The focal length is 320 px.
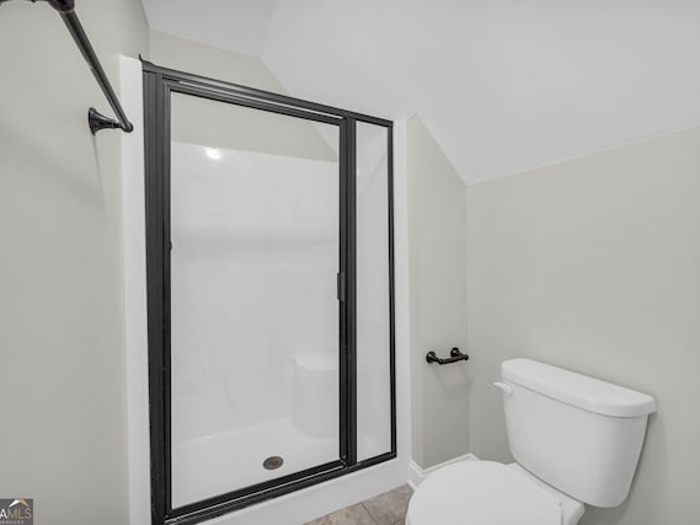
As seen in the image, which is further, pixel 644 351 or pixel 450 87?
pixel 450 87

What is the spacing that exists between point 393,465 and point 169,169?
169cm

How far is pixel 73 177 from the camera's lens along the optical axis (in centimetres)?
70

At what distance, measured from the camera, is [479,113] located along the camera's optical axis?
1.35m

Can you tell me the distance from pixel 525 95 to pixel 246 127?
1.21 m

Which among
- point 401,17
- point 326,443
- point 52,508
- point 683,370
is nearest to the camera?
point 52,508

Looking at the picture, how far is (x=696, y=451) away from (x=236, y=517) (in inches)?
62.0

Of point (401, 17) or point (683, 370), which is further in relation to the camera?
point (401, 17)

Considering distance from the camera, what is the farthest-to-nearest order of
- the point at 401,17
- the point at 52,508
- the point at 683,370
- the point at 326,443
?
the point at 326,443 > the point at 401,17 > the point at 683,370 > the point at 52,508

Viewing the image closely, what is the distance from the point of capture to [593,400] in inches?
39.5

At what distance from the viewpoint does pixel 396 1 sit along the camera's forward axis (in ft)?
3.80

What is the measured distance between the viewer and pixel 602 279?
115 cm

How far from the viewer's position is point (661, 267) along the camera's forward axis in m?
1.01

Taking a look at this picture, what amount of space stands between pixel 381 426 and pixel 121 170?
160 centimetres

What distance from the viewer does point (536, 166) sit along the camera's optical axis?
4.40 feet

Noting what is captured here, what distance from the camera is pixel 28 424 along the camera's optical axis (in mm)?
531

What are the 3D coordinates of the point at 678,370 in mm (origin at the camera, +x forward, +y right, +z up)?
(983, 1006, -332)

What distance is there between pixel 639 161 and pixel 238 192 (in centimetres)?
165

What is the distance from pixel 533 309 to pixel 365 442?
40.3 inches

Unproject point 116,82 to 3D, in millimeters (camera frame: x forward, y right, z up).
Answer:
(1016, -748, 574)

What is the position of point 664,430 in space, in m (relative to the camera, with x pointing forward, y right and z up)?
(1.01, 0.99, -0.53)

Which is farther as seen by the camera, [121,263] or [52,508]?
[121,263]

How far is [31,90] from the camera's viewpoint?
21.5 inches
